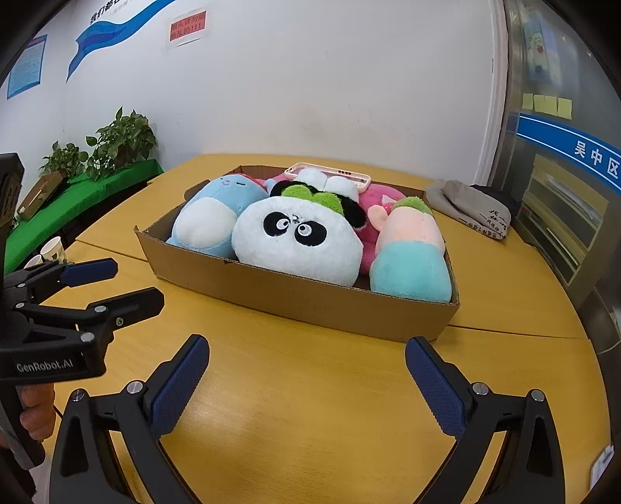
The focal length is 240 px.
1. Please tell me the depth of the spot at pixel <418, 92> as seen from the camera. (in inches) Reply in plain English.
The estimated depth of the spot at pixel <418, 92> from the camera is 25.3 in.
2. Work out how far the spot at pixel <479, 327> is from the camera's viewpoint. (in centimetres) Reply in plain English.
From the lens, the spot at pixel <479, 327> is about 29.5 cm away.
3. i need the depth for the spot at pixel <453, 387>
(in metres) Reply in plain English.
The spot at pixel <453, 387> is at a depth of 0.067 m.
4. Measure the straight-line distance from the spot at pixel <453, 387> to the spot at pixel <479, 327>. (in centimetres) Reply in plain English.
Measured in 3D, the distance from the spot at pixel <453, 387> to the spot at pixel <479, 327> is 32.0 cm.
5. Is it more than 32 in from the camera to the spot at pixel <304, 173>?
No.
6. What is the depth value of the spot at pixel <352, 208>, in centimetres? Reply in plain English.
From the lens, the spot at pixel <352, 208> is about 32.4 cm away.
